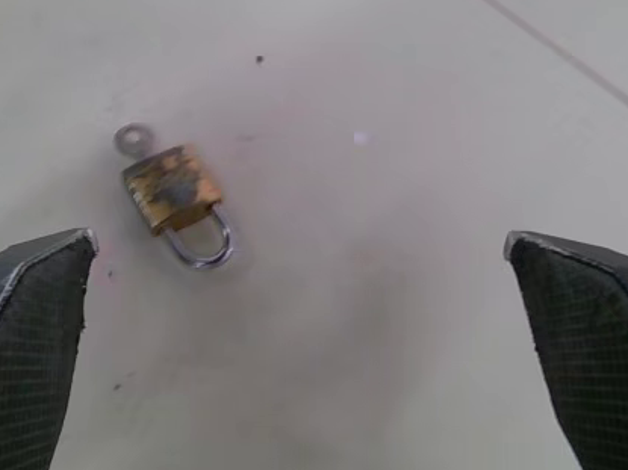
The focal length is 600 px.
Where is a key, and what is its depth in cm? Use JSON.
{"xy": [132, 138], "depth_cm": 20.9}
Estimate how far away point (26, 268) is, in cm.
7.6
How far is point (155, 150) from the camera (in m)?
0.207
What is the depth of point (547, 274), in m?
0.090
